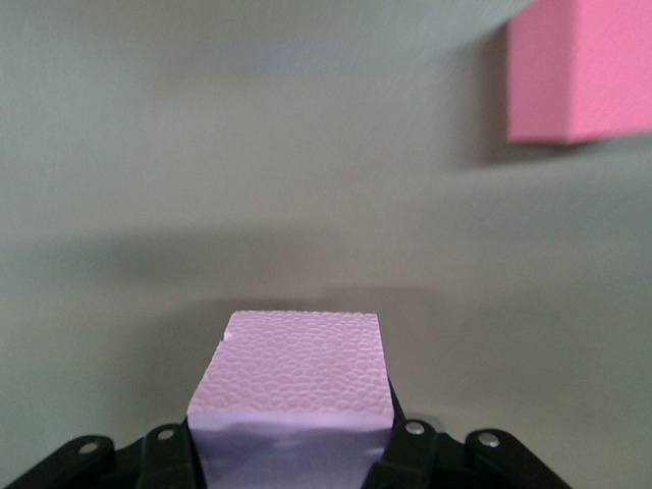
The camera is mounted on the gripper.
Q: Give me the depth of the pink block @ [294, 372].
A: Roughly 4.9 inches.
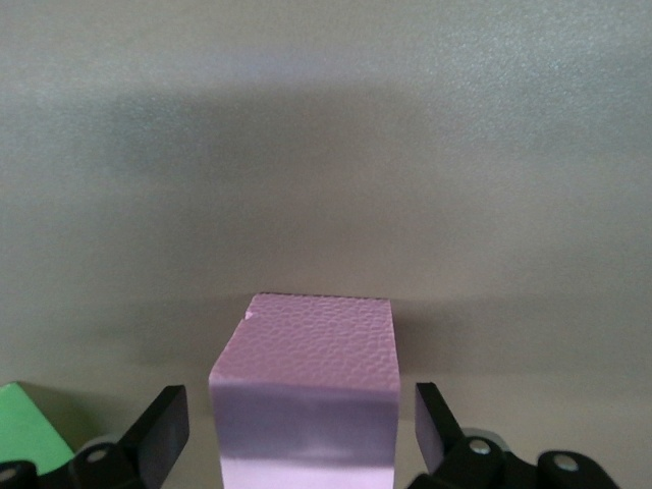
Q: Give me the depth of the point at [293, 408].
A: Roughly 4.7 inches.
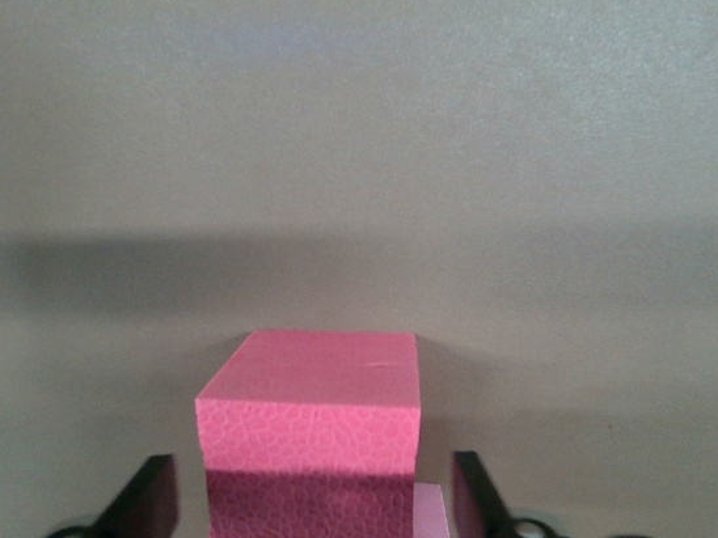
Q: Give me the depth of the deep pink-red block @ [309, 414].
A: Roughly 5.2 inches.
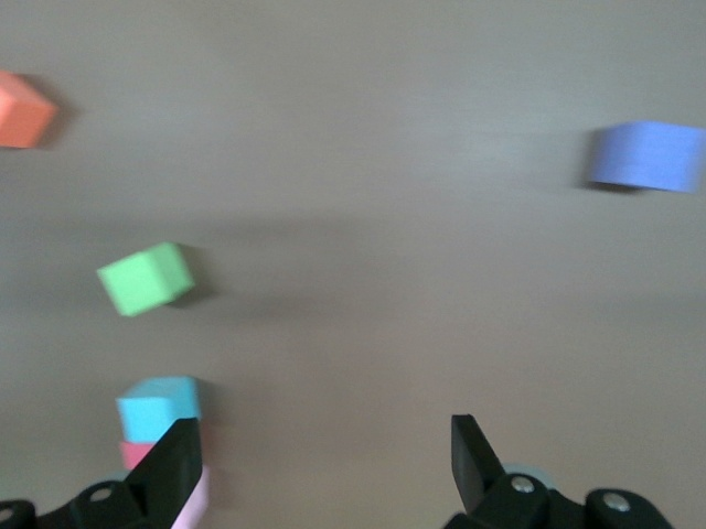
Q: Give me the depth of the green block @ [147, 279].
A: Roughly 18.5 inches.
